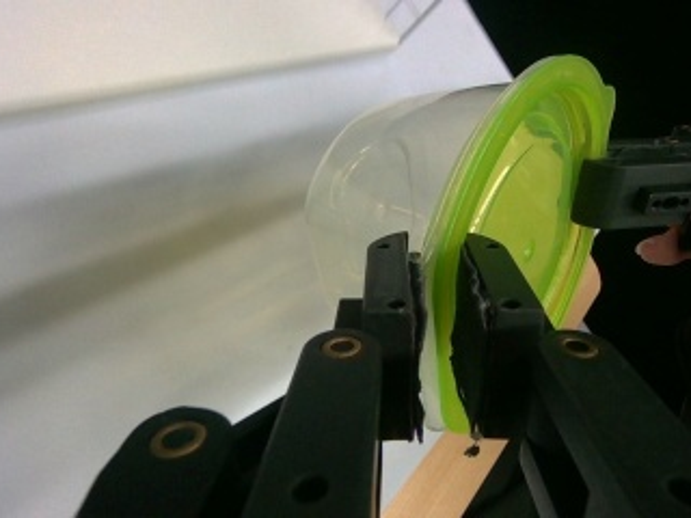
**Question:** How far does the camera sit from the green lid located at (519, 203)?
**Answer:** 15.2 centimetres

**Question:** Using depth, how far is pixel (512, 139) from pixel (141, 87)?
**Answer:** 16.8 centimetres

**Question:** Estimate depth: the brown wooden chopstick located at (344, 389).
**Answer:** I don't see any brown wooden chopstick in this image.

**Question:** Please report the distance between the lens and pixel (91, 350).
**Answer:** 18.3 centimetres

